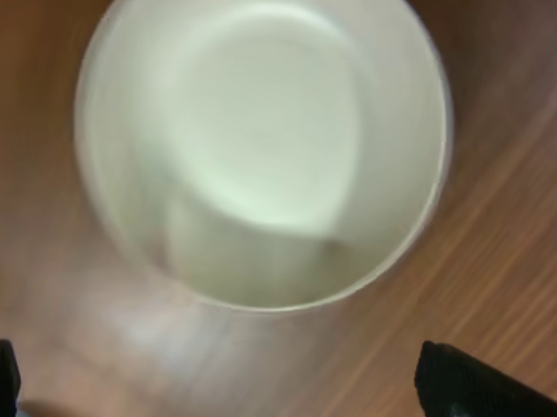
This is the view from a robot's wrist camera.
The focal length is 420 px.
Can you tell how far the spot at pixel (368, 378) is from the camera? -> 307 mm.
Depth-wise, how much farther is the spot at pixel (522, 39) than the spot at pixel (8, 404)? -> 146 mm.
Which is closer: the spot at pixel (389, 4), the spot at pixel (225, 347)? -> The spot at pixel (389, 4).
Out of the spot at pixel (463, 87) and the spot at pixel (169, 311), which is closer in? -> The spot at pixel (463, 87).
how far away is the spot at pixel (522, 39) from the spot at pixel (8, 404) -> 267 mm.
